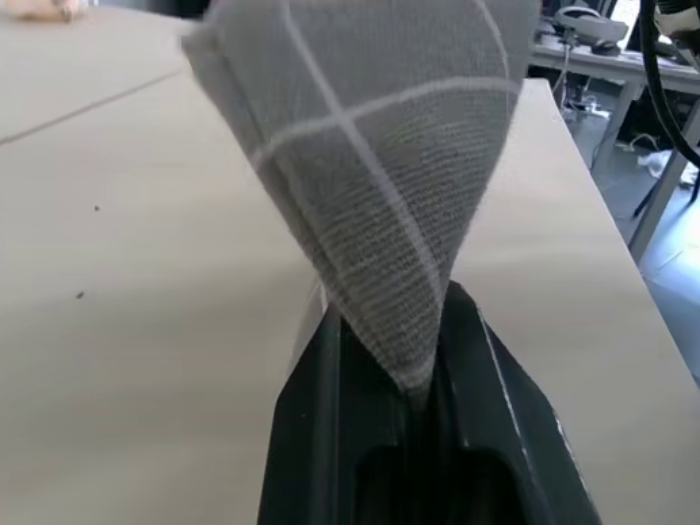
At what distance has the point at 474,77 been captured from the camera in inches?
2.67

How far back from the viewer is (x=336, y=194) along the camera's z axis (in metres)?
0.061

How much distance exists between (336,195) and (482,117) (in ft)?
0.074

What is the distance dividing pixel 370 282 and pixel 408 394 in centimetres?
1.4

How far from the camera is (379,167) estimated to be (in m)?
0.062

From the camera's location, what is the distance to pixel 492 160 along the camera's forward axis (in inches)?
2.73

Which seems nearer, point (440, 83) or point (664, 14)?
point (440, 83)

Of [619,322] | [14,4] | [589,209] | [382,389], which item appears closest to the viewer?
[382,389]

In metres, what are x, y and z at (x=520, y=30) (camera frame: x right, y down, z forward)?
(0.023, -0.032, 0.073)

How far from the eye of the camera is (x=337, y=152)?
61 millimetres

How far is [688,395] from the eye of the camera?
222 millimetres

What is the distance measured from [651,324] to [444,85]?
0.803 ft

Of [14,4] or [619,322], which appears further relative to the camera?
[14,4]

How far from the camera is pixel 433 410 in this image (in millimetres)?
61

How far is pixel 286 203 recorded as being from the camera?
6.2 cm

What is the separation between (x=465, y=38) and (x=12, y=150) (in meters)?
0.344

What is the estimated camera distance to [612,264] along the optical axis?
0.997 feet

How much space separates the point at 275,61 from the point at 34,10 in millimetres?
733

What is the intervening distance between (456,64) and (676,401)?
21.0 centimetres

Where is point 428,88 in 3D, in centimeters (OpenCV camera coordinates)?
(1.0, -2.1, 6.5)

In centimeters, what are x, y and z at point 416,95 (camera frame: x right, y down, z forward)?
(0.8, -2.0, 6.5)

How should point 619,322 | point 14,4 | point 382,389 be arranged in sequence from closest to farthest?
point 382,389 < point 619,322 < point 14,4
